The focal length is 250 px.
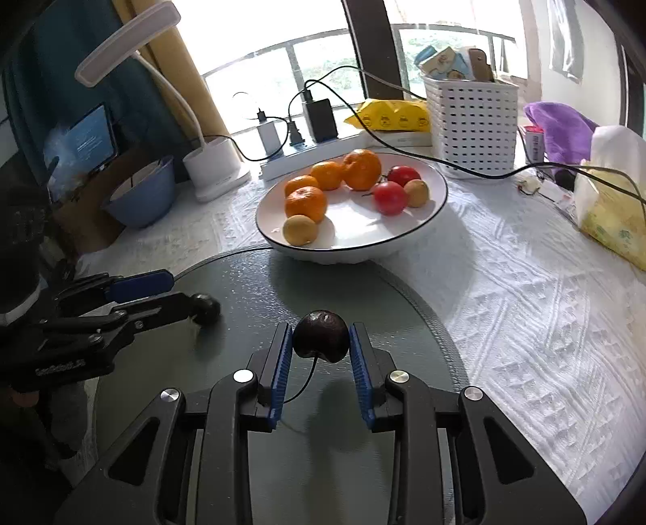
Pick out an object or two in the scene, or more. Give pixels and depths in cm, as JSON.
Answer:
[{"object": "dark plum", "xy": [320, 336], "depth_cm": 10.9}]

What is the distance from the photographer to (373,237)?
195 mm

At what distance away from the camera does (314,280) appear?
18.8cm

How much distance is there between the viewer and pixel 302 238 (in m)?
0.20

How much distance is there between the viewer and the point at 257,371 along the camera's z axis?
0.08 metres

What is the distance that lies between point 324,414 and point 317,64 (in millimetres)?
1935

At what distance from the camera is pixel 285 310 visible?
0.572ft

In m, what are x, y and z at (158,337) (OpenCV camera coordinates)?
(-0.146, 0.066, 0.183)

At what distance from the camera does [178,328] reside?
18.6cm

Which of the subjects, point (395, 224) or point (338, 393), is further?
point (395, 224)

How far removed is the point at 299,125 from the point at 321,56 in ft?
5.09

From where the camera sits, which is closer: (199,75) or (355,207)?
(355,207)

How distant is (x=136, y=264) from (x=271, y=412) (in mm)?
333

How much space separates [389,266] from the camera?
0.592ft

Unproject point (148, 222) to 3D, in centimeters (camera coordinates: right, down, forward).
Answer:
(-30.1, -7.2, 35.7)

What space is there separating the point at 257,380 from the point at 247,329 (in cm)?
9.9

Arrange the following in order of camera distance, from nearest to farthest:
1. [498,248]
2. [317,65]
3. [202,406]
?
[202,406] → [498,248] → [317,65]

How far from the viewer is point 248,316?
17.8cm
